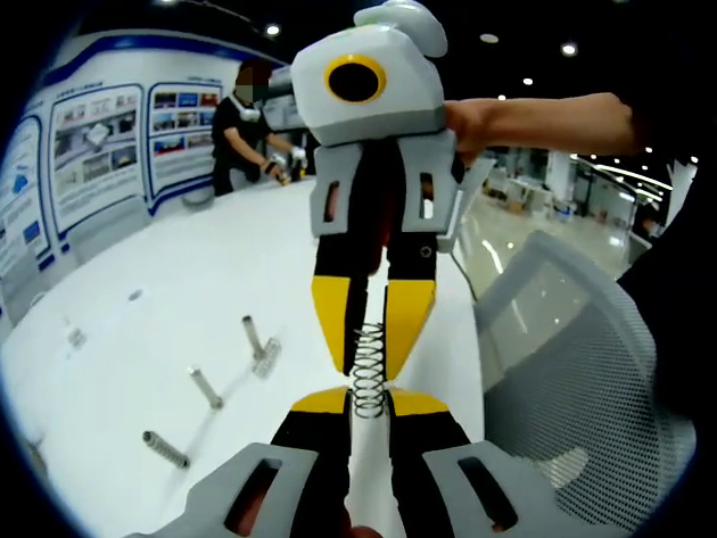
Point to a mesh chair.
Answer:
(563, 361)

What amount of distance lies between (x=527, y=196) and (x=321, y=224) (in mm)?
5848

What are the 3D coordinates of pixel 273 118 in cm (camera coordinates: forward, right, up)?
(224.1, -96.8, 171.0)

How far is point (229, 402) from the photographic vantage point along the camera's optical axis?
0.622ft

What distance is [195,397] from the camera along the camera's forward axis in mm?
185

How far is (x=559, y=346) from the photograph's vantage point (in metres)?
0.189

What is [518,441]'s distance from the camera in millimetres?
159

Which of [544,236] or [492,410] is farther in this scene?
[544,236]

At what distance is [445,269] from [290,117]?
8.481ft

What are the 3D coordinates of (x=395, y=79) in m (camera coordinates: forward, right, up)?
(0.081, 0.016, 0.084)

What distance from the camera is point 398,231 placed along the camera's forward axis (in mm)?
108

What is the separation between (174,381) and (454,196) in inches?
12.47

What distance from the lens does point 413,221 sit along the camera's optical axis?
105 mm

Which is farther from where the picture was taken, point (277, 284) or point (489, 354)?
point (277, 284)

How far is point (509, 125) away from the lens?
0.144m

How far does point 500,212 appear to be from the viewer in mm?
4222

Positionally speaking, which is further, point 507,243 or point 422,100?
point 507,243

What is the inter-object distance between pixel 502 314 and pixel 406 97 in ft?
1.024

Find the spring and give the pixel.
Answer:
(369,370)
